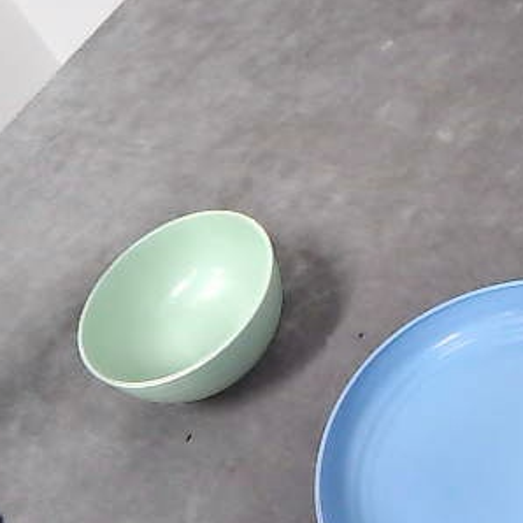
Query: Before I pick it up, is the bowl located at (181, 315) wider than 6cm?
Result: yes
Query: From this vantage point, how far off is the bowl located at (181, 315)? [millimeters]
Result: 542mm
